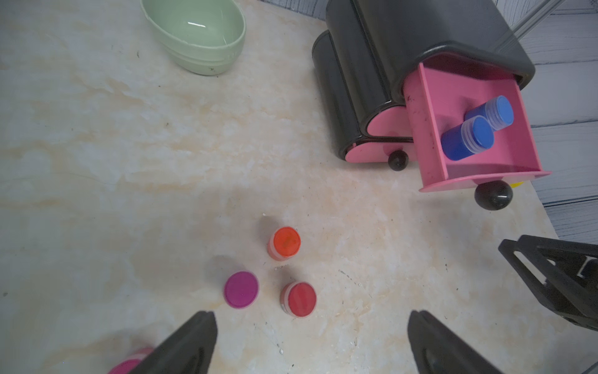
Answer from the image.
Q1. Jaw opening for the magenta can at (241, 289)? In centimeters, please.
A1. 3.1 cm.

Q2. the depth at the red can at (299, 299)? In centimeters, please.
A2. 20.9 cm.

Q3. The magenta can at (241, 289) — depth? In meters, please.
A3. 0.195 m.

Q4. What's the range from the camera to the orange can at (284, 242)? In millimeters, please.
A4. 223 mm.

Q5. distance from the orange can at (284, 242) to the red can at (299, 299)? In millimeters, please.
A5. 54 mm.

